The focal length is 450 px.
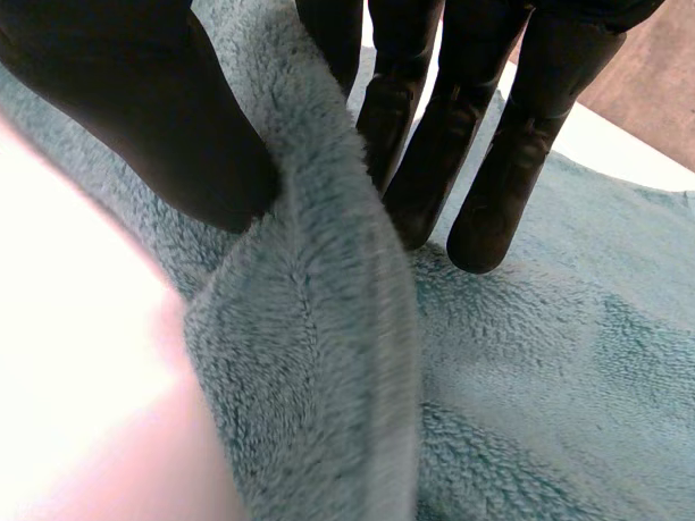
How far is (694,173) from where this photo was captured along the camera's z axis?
563 millimetres

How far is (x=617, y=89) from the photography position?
0.598 m

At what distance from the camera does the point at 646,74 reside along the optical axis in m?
0.572

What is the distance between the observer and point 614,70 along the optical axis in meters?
0.595

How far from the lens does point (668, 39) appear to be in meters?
0.548
